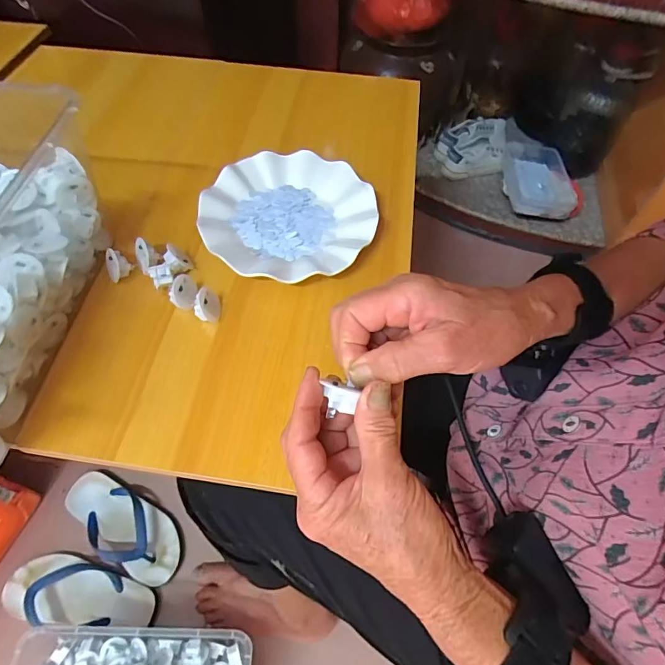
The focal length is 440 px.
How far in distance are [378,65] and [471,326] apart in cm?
109.1

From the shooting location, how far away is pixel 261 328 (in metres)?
0.43

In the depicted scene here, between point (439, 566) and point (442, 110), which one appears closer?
point (439, 566)

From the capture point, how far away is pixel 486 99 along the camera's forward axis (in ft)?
4.30

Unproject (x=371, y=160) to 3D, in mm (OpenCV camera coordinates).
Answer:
(72, -319, 810)

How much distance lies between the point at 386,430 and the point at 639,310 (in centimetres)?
20.3

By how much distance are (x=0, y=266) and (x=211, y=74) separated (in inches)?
19.47

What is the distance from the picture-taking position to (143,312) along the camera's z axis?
422mm

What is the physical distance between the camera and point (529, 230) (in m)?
1.13

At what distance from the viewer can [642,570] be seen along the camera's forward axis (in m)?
0.23

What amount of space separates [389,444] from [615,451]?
136 millimetres

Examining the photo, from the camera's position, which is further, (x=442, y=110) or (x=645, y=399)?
(x=442, y=110)

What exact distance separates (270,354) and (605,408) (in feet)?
0.88

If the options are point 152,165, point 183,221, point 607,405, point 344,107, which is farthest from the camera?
point 344,107

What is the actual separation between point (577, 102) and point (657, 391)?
122.2 cm

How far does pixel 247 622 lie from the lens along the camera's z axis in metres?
0.68

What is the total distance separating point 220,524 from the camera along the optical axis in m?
0.40

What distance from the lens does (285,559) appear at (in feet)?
1.27

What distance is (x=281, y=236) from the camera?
464 mm

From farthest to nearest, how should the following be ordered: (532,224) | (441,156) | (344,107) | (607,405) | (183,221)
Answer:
(441,156)
(532,224)
(344,107)
(183,221)
(607,405)

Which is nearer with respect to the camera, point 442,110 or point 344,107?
point 344,107

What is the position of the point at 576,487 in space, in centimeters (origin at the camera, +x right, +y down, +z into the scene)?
(14.6, 9.3, 27.1)

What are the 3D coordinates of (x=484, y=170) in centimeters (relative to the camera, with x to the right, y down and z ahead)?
(41.0, -43.9, 119.1)
